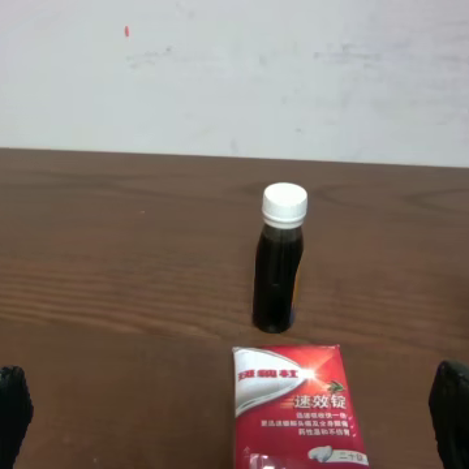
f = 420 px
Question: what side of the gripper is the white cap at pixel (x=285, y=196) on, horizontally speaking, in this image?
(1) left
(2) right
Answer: (2)

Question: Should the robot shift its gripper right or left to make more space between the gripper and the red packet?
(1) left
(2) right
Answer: (1)

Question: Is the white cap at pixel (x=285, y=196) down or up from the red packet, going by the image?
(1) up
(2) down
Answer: (1)

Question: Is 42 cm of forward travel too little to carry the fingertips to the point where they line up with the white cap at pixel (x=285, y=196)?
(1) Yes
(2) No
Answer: (2)

